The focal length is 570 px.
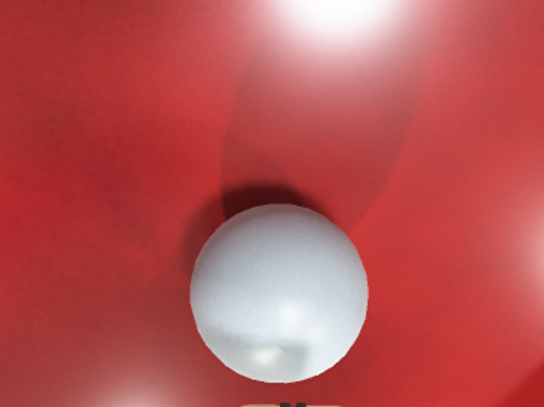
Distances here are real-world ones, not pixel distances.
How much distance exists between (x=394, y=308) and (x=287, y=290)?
6.1 centimetres

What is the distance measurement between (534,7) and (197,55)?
0.264 ft

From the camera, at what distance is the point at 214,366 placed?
172 millimetres

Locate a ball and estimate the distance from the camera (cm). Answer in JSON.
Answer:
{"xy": [279, 293], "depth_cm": 11.6}

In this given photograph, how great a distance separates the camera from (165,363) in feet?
0.560

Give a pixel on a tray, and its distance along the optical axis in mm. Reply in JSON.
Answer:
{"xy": [214, 112], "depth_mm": 141}

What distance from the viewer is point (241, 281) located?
0.389ft

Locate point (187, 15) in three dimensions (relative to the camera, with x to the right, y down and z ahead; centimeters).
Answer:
(-2.0, -4.4, 13.2)

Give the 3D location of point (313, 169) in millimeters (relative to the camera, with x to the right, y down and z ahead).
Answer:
(11, -9, 149)

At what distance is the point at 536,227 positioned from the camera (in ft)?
0.520

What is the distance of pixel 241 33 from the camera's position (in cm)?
13.4

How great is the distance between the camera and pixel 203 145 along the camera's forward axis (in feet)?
0.474

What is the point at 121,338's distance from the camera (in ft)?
0.547

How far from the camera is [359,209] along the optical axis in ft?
0.505
